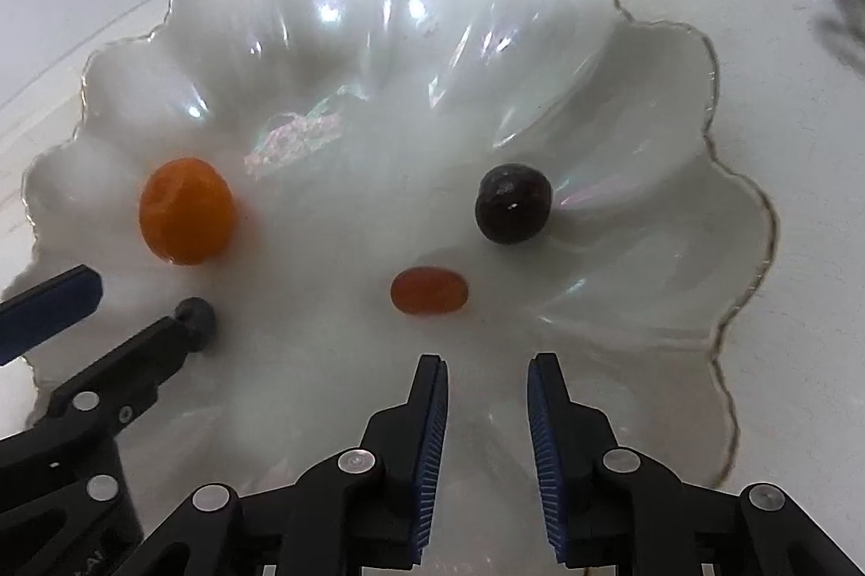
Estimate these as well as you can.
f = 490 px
Prompt: The blueberry at pixel (513, 200): how wide? Answer in a sentence.
Response: A grasp on the blueberry at pixel (513, 200) requires a jaw opening of about 0.03 m.

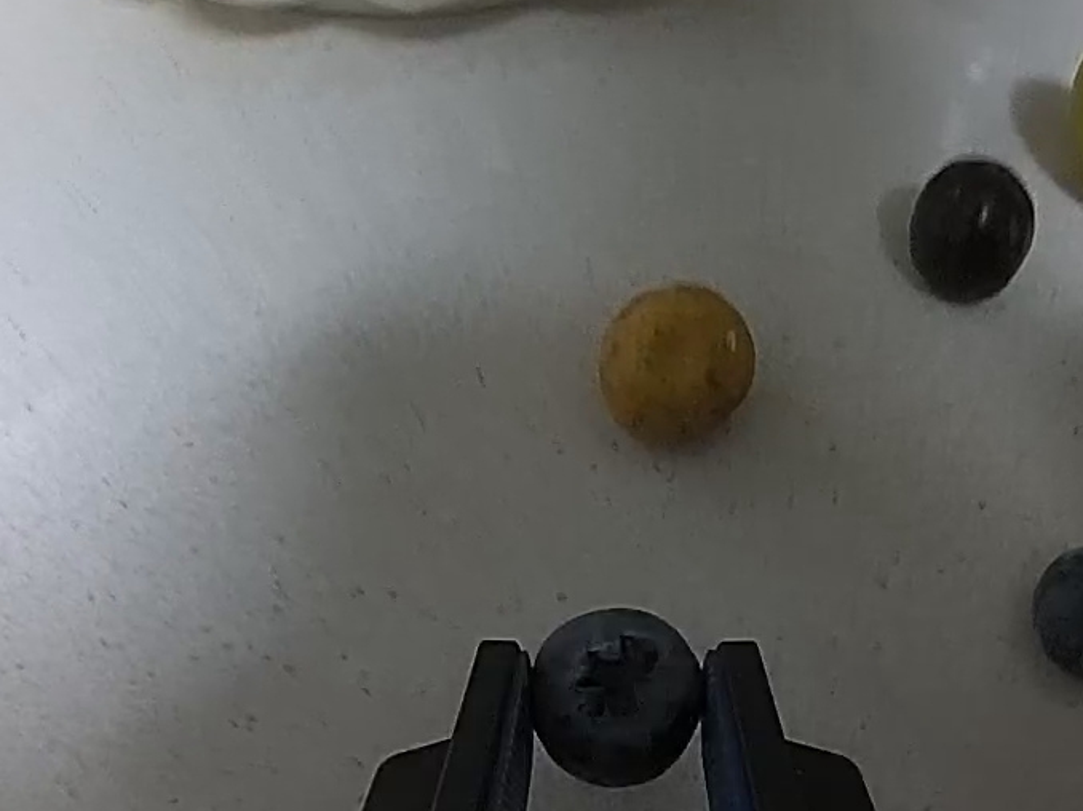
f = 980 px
Prompt: The small yellow round fruit at pixel (674, 356): how wide? Answer in a sentence.
Response: A grasp on the small yellow round fruit at pixel (674, 356) requires a jaw opening of about 0.03 m.

